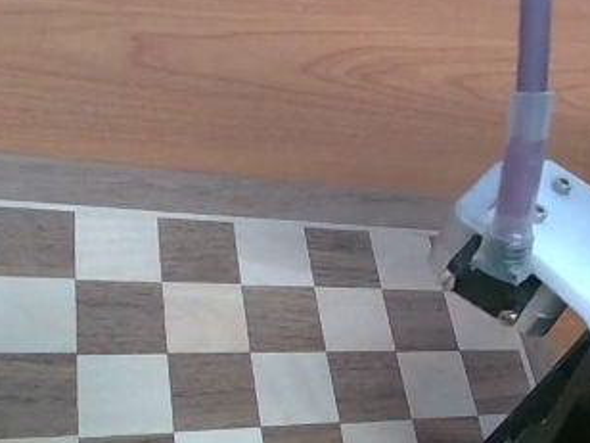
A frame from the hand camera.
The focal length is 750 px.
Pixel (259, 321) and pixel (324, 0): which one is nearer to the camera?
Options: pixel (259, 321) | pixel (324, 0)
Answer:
pixel (259, 321)
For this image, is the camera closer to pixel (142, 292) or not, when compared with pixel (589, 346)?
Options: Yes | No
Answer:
No
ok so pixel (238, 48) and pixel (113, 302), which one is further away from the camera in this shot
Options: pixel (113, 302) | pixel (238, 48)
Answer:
pixel (238, 48)
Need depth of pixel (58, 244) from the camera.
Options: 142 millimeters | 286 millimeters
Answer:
286 millimeters
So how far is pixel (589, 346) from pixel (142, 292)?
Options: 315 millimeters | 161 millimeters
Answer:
161 millimeters
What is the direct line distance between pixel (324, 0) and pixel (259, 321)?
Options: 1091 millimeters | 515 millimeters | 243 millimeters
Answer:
243 millimeters
